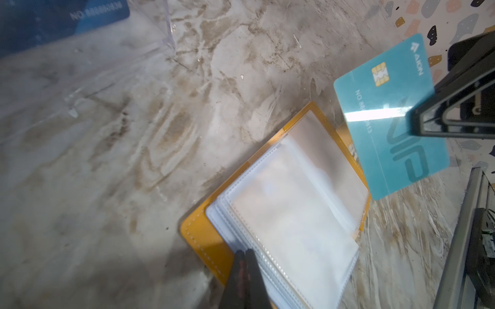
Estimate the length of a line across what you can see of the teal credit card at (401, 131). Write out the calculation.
Physical span ≈ 8.4 cm
Edges: (376, 56), (418, 180)
Apparent span = √((418 - 376)² + (180 - 56)²) = 131 px
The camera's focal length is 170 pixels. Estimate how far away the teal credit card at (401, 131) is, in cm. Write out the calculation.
Distance from the camera = focal length · physical span / apparent span = 170 · 8.4 / 131 = 10.9 cm
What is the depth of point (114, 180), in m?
0.085
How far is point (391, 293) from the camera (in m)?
0.157
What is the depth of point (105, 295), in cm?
7.2
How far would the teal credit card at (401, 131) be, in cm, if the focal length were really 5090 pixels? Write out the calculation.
Distance from the camera = focal length · physical span / apparent span = 5090 · 8.4 / 131 = 326.4 cm
